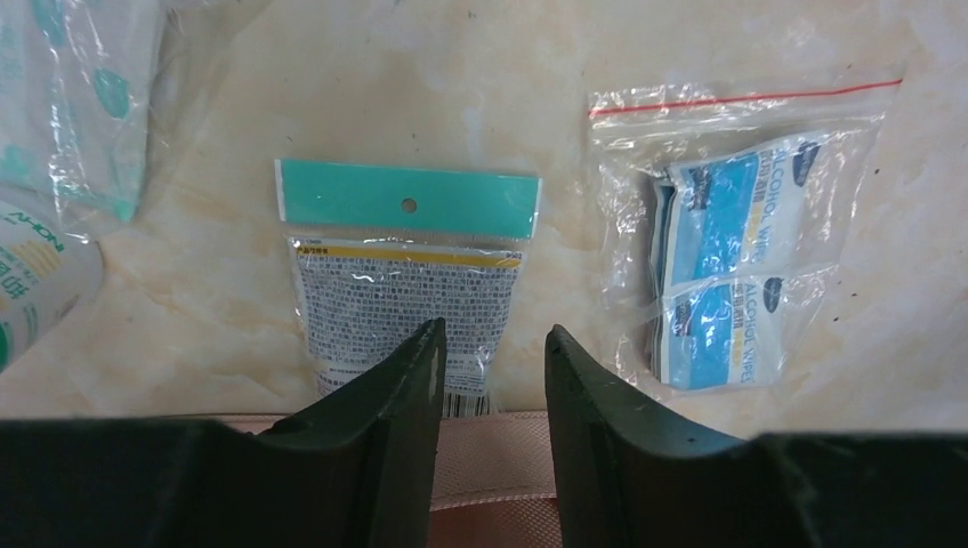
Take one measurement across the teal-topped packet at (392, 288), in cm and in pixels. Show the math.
Physical size ≈ 7.4 cm
Edges: (294, 282), (512, 297)
Size in the image = √((512 − 294)² + (297 − 282)²) = 219 px
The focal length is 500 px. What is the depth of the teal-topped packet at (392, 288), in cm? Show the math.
Depth = focal length × physical size / size in the image = 500 × 7.4 / 219 = 16.9 cm
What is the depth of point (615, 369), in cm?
19.7
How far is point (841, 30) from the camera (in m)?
0.140
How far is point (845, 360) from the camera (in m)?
0.208
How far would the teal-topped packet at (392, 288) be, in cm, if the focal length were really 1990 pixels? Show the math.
Depth = focal length × physical size / size in the image = 1990 × 7.4 / 219 = 67.2 cm
